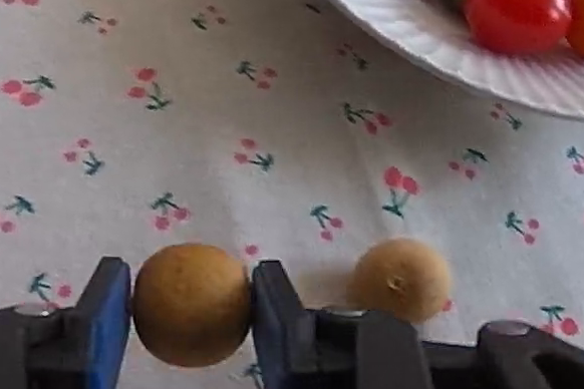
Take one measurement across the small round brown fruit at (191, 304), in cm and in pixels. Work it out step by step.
True size ≈ 2.4 cm
Edge pixels: (191, 244), (191, 367)
Size in the image = 367 - 244 = 123 px
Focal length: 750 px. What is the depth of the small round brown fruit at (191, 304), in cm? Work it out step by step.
Distance = focal length × true size / size in the image = 750 × 2.4 / 123 = 14.6 cm
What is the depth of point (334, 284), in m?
0.216
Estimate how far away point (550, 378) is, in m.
0.082
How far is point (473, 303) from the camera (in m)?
0.215
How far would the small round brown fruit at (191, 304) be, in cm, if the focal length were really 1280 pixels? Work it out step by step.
Distance = focal length × true size / size in the image = 1280 × 2.4 / 123 = 25.0 cm
